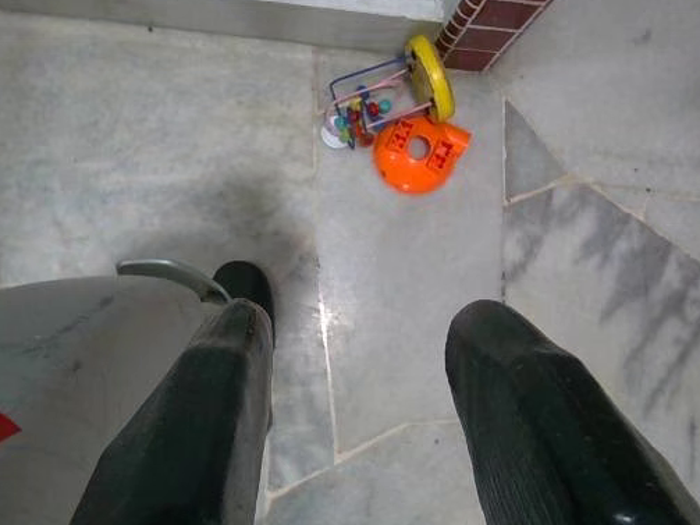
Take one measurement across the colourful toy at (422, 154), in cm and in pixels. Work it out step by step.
Physical size ≈ 8.2 cm
Opposite edges: (383, 129), (450, 172)
Size in the image = √((450 - 383)² + (172 - 129)²) = 80 px
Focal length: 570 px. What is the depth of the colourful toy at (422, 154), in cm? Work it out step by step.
Distance = focal length × physical size / size in the image = 570 × 8.2 / 80 = 58.4 cm
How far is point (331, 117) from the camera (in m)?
0.604
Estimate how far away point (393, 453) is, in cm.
62.5
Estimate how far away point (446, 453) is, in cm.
62.6
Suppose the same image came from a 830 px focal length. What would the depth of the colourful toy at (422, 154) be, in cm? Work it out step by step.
Distance = focal length × physical size / size in the image = 830 × 8.2 / 80 = 85.1 cm
